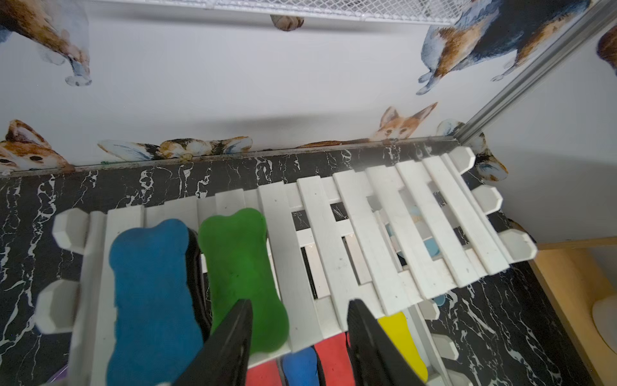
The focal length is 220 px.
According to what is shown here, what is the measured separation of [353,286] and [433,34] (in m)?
0.443

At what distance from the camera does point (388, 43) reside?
37.6cm

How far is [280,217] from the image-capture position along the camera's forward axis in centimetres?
15.4

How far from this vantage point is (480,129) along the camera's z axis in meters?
0.633

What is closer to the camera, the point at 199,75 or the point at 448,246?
the point at 448,246

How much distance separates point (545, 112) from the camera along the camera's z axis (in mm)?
506

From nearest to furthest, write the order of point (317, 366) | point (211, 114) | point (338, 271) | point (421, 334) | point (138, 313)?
point (138, 313) < point (338, 271) < point (317, 366) < point (421, 334) < point (211, 114)

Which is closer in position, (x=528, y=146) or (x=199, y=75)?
(x=199, y=75)

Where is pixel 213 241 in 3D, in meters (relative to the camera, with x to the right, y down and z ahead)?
(-0.048, 0.027, 0.117)

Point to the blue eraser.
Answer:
(150,294)

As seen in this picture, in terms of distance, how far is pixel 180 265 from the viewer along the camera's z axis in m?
0.109

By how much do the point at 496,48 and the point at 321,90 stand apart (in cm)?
36.9

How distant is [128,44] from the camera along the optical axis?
0.290 meters

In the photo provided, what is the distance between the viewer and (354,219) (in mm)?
162

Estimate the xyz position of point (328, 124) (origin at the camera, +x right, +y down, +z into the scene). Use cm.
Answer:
(6.4, -14.2, 50.8)

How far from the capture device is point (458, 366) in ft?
1.249

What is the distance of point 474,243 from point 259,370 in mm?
224

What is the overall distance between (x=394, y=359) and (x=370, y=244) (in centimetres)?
9.6
